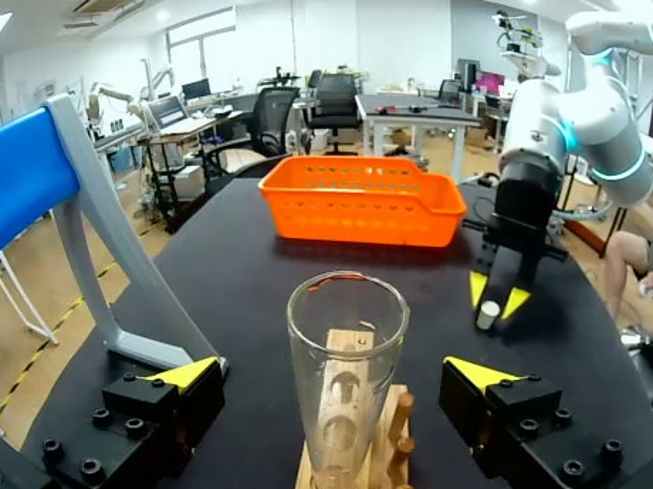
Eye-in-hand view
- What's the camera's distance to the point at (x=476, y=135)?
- Seen from the camera, the point at (x=476, y=135) lies at a depth of 12.8 feet.
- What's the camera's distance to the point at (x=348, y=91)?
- Seen from the camera, the point at (x=348, y=91) lies at a depth of 9.6 feet.
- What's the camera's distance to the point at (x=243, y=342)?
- Seen from the camera, the point at (x=243, y=342) lies at a depth of 1.0 feet.
